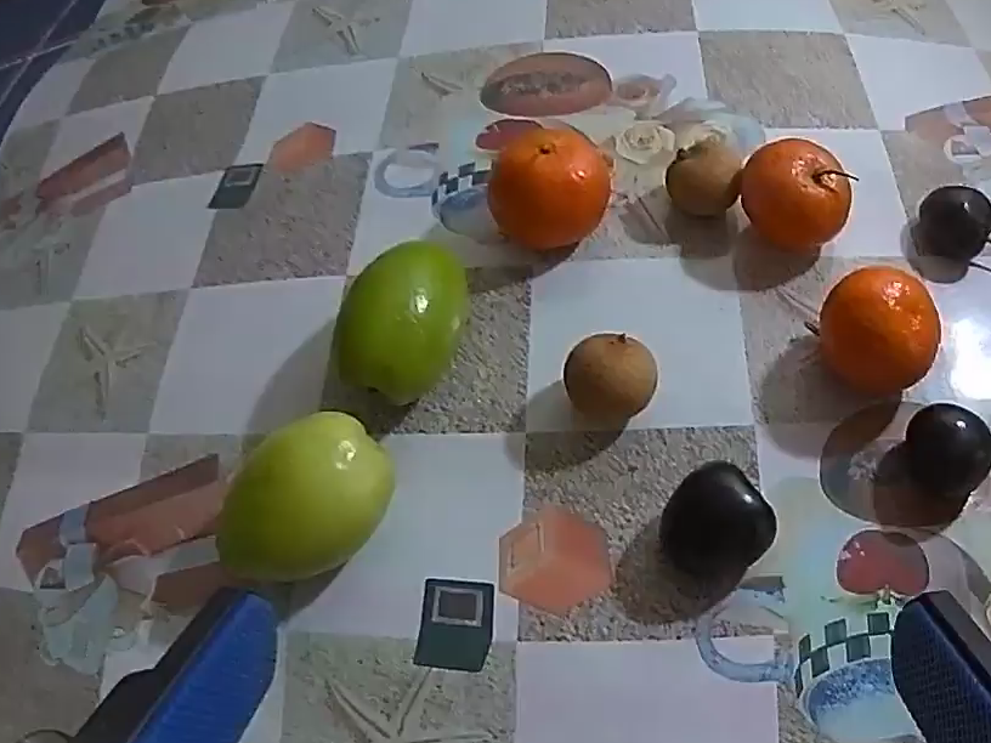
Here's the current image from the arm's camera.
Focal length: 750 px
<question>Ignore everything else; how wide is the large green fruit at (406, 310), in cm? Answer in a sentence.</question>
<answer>The large green fruit at (406, 310) measures 3.6 centimetres across.</answer>
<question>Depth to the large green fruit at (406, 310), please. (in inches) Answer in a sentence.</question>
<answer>The large green fruit at (406, 310) appears at a camera distance of 8.1 inches.</answer>
